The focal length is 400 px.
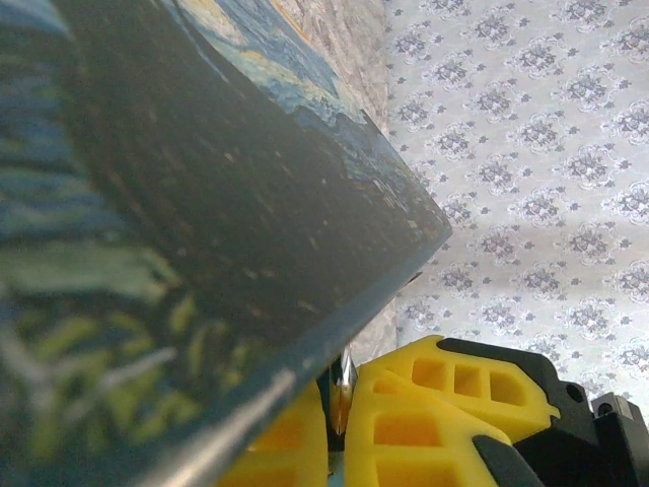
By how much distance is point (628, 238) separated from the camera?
1.826ft

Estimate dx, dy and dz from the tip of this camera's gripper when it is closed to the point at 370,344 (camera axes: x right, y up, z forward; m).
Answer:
(0.064, -0.103, 0.450)

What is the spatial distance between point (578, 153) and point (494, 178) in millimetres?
118

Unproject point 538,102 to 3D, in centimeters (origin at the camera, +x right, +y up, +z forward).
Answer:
(32.5, 21.1, 59.2)

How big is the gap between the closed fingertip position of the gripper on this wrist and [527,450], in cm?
6.5

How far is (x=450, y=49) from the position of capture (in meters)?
0.64

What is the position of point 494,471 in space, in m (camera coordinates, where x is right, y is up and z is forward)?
(0.023, -0.031, 0.054)

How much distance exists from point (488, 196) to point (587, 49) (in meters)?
0.24

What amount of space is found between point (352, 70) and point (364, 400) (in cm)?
46.4

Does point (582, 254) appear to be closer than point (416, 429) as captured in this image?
No

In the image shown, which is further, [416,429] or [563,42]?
[563,42]

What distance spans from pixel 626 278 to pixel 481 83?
0.36 m

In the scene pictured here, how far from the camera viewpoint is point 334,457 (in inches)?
3.18

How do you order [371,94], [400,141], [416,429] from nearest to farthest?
[416,429], [371,94], [400,141]

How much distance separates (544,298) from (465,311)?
0.380ft

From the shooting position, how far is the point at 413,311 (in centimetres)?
67.4

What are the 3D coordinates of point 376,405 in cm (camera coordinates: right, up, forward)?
(1.0, -3.0, 7.2)

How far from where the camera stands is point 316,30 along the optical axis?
376 millimetres

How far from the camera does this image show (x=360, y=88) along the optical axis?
500 mm

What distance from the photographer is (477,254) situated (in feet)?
2.07

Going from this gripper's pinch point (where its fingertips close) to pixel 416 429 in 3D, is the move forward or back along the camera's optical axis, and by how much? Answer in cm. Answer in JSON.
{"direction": "back", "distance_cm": 2.3}

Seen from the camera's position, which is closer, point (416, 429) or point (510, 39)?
point (416, 429)

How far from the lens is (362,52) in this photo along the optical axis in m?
0.52

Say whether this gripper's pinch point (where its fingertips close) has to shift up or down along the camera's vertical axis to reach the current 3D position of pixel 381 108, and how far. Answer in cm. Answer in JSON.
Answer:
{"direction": "up", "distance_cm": 24.1}

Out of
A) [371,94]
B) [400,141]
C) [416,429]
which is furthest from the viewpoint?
[400,141]

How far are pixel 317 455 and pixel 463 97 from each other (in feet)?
2.20

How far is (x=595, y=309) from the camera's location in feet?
1.88
